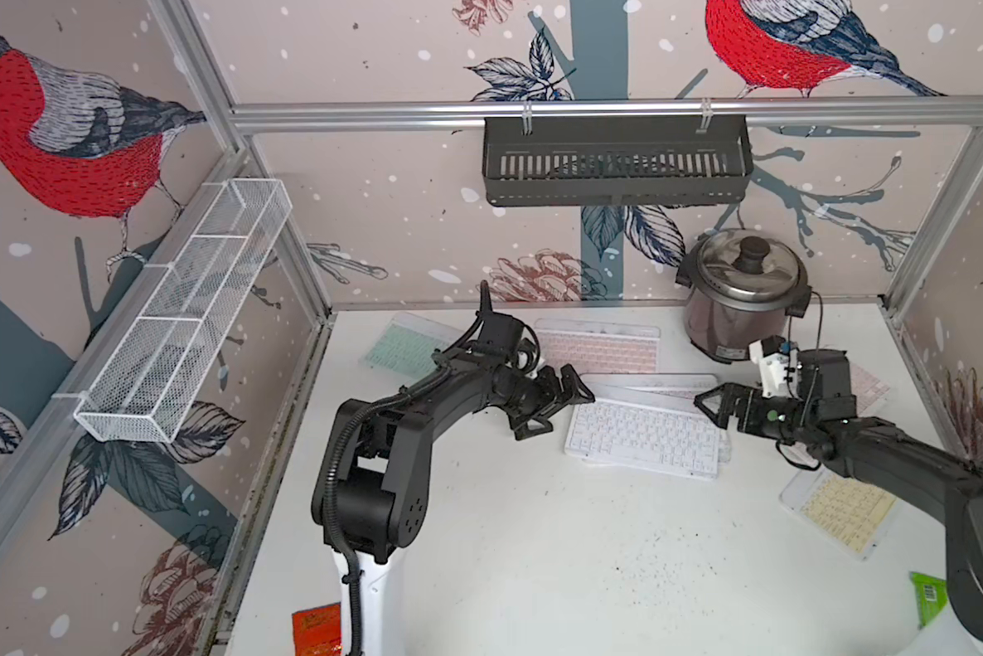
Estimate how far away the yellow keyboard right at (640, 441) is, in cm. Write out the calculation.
Physical size ≈ 24.9 cm
Edge pixels: (565, 437), (715, 445)
Size in the image = √((715 − 565)² + (445 − 437)²) = 150 px
Focal length ≈ 600 px
Depth = focal length × physical size ÷ size in the image = 600 × 24.9 ÷ 150 = 99.6 cm
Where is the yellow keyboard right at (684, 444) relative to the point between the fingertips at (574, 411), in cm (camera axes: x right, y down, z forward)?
18.2, 5.5, 1.0
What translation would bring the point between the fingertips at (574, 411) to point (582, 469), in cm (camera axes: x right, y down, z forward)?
1.2, 9.8, 1.2
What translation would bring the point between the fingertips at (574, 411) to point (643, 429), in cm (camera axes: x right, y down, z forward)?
11.5, 3.1, 1.6
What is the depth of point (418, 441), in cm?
56.4
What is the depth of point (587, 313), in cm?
126.0
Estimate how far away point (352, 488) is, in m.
0.562
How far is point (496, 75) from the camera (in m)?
0.931
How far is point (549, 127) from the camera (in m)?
0.941
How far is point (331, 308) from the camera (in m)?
1.269
